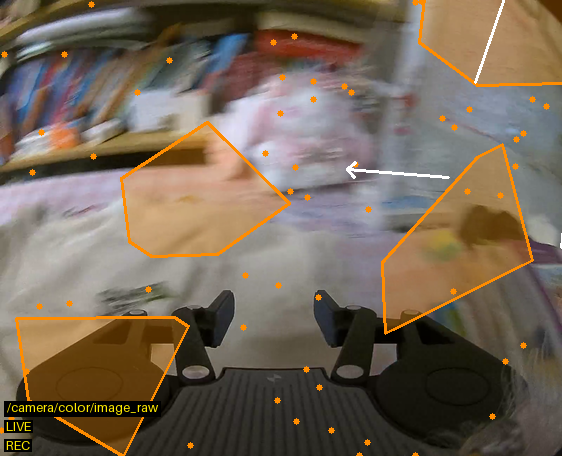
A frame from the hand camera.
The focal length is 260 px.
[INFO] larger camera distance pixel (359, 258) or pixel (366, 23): pixel (366, 23)
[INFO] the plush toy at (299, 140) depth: 340 mm
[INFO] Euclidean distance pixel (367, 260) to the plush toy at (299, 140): 181 mm
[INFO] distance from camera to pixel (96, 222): 270 mm
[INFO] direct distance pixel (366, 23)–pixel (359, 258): 448 mm
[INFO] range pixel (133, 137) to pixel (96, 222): 197 mm
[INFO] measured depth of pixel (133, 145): 381 mm
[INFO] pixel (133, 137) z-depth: 391 mm
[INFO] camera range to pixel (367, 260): 299 mm
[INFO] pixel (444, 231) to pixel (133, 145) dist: 515 mm
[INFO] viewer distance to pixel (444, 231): 331 mm
